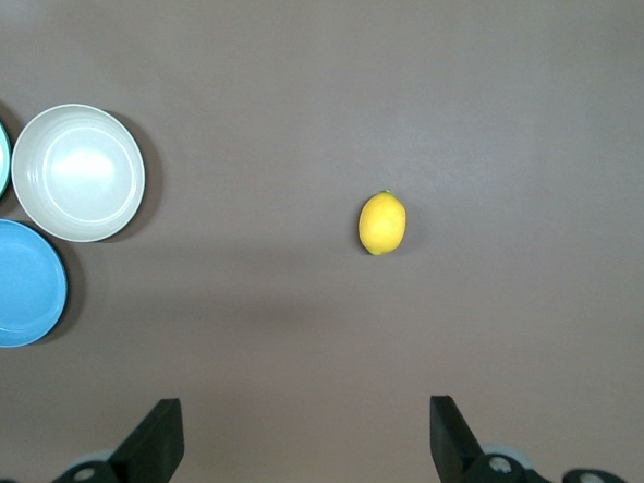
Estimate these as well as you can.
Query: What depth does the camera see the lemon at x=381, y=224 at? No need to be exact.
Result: 57 cm
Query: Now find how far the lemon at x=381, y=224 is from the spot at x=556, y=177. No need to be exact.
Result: 27 cm
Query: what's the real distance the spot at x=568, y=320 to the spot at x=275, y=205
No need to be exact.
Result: 47 cm
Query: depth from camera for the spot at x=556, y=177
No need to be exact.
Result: 60 cm
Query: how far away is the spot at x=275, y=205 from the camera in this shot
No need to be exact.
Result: 63 cm
